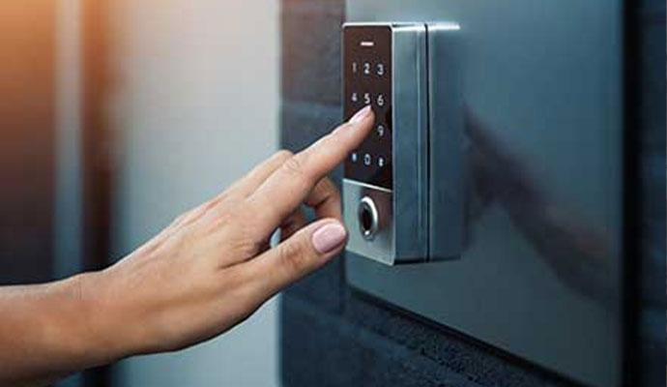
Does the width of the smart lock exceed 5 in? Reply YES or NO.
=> NO.
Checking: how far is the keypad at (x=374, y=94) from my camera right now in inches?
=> ~41.1 in.
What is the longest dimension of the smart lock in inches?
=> ~5.7 in.
